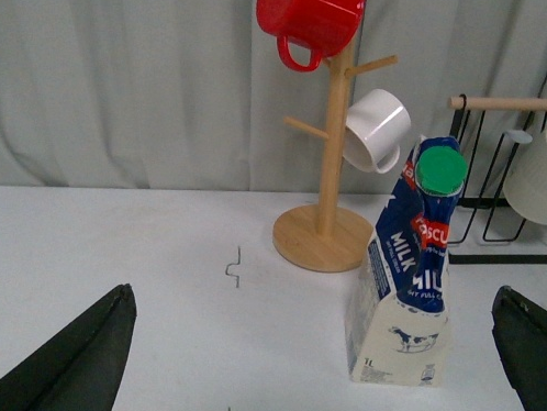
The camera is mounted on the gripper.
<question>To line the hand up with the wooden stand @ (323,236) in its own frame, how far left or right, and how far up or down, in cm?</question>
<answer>The alignment correction needed for the wooden stand @ (323,236) in the gripper's own frame is 6.0 centimetres right and 23.4 centimetres down.</answer>
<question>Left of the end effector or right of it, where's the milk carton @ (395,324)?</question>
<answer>Easy: right.</answer>
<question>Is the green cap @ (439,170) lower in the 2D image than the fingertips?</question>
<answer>Nope.</answer>
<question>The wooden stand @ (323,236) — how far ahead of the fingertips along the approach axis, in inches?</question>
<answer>About 13.9 inches.</answer>
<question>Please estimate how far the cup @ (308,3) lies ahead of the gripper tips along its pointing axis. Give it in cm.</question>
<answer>That'd be 30.2 centimetres.</answer>
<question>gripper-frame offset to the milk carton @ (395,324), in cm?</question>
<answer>The fingertips will meet the milk carton @ (395,324) after a gripper-frame move of 8.5 centimetres right, 16.8 centimetres down and 15.0 centimetres forward.</answer>
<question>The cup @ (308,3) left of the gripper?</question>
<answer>nope</answer>
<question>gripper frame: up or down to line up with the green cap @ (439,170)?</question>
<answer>In the gripper frame, the vertical direction toward the green cap @ (439,170) is down.</answer>
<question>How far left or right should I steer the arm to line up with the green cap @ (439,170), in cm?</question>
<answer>That's 10.1 centimetres right.</answer>
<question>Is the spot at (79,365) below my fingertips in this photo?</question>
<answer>Yep.</answer>
